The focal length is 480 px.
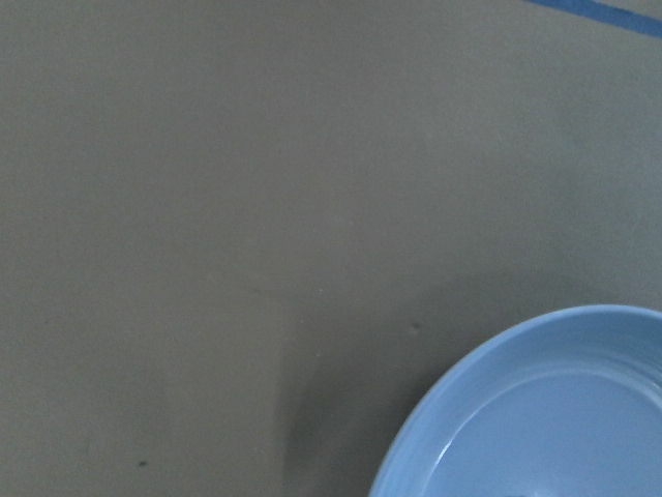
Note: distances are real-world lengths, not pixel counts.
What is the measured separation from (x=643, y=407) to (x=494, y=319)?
7.6cm

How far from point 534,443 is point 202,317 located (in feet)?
0.46

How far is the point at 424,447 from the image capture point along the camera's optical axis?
0.18 meters

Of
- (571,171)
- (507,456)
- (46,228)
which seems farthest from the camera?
(571,171)

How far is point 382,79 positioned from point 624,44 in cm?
12.4

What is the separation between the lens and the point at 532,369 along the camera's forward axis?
0.19m

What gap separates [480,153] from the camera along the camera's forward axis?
20.6 cm

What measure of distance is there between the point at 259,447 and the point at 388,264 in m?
0.09

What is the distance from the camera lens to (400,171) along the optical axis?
7.80 inches

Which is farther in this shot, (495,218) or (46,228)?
(495,218)

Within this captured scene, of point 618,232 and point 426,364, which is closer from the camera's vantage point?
point 426,364

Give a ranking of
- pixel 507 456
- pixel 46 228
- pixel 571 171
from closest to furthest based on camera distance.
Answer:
pixel 46 228, pixel 507 456, pixel 571 171

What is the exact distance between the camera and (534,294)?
20.5 centimetres

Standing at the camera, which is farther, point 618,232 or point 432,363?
point 618,232

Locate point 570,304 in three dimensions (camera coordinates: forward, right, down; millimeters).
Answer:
(209, 104, 23)

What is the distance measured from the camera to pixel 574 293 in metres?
0.21

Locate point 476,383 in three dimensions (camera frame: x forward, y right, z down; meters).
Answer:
(0.182, 0.055, 0.050)

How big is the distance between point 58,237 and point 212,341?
0.07 m

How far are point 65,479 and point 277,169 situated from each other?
13.2cm

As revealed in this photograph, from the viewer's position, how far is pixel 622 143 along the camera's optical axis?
22.2 cm

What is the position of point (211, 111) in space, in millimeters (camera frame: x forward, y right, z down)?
(184, -46, -54)

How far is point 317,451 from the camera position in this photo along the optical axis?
18.0 cm

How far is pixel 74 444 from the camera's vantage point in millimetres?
164
